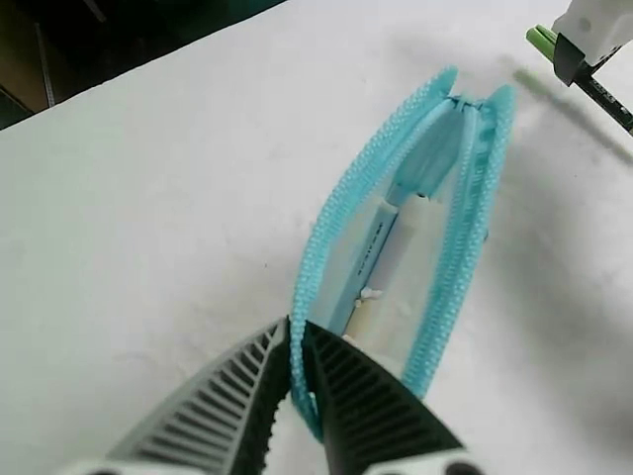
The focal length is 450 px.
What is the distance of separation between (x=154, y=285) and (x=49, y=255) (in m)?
0.090

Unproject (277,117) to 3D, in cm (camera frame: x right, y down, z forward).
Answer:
(-2.2, -8.7, 34.3)

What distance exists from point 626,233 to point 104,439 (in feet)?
1.172

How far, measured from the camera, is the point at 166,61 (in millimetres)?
371

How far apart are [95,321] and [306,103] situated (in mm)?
221

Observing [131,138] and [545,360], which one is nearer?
[545,360]

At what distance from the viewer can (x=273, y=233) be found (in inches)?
12.55

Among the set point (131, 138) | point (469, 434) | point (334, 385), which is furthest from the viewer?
point (131, 138)

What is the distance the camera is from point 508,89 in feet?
1.045

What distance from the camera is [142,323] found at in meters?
0.314

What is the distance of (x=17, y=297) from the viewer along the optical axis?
0.335 m

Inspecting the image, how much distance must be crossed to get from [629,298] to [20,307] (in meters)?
0.409

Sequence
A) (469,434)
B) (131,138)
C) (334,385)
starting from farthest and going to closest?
(131,138)
(469,434)
(334,385)

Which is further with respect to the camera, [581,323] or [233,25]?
[233,25]

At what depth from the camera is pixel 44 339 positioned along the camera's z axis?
0.322m

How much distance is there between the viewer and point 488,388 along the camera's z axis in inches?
10.28

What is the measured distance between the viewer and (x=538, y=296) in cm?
27.6

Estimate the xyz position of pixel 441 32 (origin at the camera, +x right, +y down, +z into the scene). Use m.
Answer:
(0.102, -0.151, 0.342)

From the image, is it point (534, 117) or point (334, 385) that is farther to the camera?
point (534, 117)

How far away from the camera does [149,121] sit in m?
0.359

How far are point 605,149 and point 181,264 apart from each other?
0.299 meters

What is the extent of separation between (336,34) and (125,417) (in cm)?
31.6

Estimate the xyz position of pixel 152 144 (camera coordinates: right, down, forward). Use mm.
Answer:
(-120, -68, 353)
